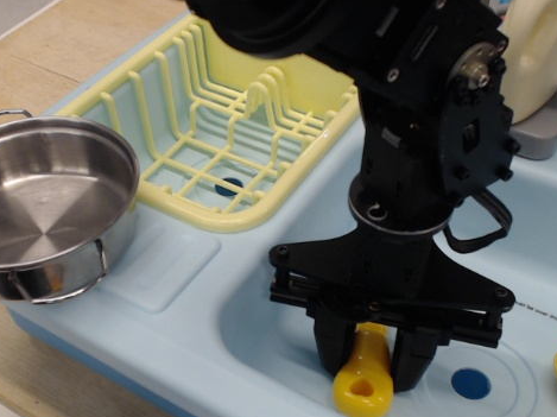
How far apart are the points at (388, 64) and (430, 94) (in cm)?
2.0
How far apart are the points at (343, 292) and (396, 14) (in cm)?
15.6
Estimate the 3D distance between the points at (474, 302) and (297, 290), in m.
0.076
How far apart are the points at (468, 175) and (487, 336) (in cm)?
9.1
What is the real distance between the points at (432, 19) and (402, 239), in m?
0.092
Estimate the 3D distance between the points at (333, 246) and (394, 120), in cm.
8.2
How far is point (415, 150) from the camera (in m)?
0.242
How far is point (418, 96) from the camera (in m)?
0.211
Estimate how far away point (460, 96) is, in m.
0.216
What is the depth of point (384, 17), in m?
0.190
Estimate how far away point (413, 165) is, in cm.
24.6
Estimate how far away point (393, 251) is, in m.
0.282
